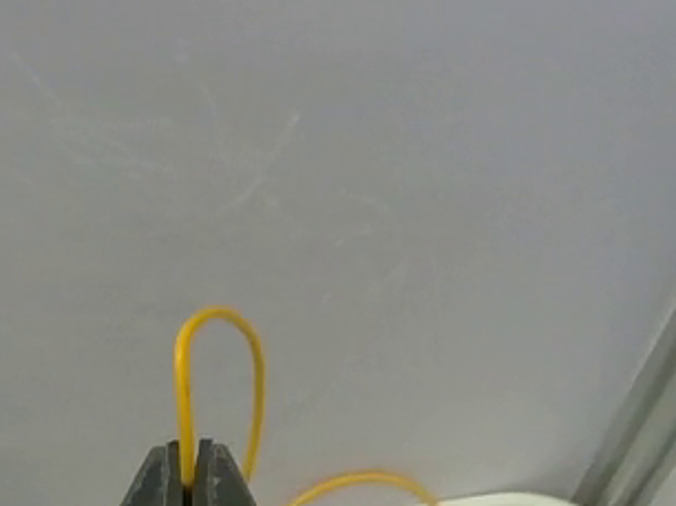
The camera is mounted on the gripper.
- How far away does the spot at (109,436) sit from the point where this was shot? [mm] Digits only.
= 419
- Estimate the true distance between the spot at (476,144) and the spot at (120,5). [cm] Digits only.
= 16.1
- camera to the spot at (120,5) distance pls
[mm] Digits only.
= 290
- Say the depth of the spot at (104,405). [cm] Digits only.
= 40.4
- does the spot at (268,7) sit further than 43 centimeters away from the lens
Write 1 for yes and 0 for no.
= 0
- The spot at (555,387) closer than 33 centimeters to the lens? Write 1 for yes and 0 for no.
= 0
